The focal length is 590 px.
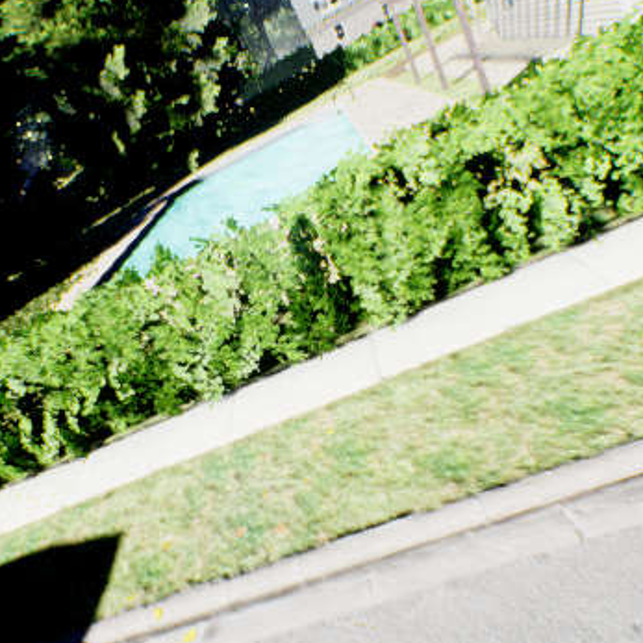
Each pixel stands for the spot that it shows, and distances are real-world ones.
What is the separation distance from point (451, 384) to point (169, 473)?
10.1 feet

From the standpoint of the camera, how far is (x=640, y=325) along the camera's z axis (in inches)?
198

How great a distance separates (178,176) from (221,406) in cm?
3655

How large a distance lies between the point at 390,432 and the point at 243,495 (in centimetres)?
144

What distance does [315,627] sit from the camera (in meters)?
3.84

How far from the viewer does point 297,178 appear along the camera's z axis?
2953 centimetres

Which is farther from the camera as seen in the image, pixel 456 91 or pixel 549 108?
pixel 456 91

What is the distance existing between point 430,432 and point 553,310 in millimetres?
1810

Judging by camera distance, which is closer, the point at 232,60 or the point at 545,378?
the point at 545,378

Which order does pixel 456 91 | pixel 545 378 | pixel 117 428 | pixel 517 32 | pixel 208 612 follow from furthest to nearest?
pixel 517 32, pixel 456 91, pixel 117 428, pixel 545 378, pixel 208 612

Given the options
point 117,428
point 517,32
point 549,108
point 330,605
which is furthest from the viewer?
point 517,32

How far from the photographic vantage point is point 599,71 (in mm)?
6109

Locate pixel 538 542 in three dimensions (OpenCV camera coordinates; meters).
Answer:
(1.33, 1.38, 3.76)

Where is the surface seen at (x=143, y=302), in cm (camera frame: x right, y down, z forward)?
(-210, -20, 677)

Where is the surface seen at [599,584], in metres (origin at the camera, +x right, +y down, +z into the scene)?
(1.52, 1.47, 3.36)

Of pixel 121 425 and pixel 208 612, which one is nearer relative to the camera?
pixel 208 612

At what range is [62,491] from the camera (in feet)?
22.6

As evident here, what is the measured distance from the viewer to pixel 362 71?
4299 centimetres

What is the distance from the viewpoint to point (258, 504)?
504cm

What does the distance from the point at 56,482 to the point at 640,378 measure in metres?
6.50

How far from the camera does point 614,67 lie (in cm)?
621

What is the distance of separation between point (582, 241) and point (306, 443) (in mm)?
3702

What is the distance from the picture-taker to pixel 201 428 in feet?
22.2
